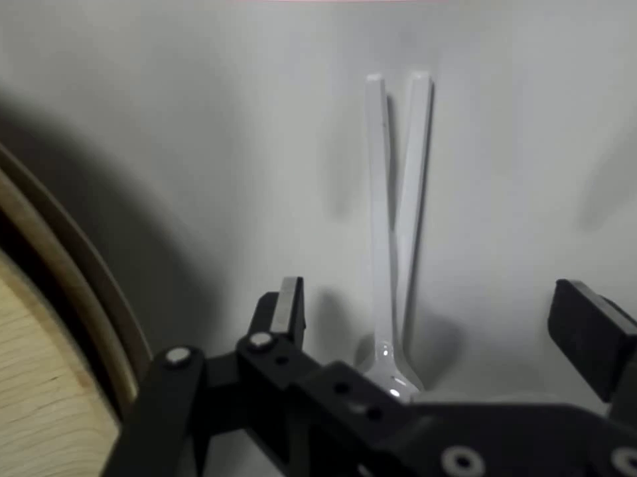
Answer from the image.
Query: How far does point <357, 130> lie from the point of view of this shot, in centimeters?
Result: That's 15.4 cm.
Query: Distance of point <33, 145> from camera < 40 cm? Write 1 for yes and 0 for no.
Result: 1
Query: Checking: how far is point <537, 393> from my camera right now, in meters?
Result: Roughly 0.198 m from the viewpoint.
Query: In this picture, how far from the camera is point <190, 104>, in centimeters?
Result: Point <190, 104> sits about 15.3 cm away.
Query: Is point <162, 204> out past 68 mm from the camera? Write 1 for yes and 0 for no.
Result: 1
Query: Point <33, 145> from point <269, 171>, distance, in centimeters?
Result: I'd say 8.2 cm.
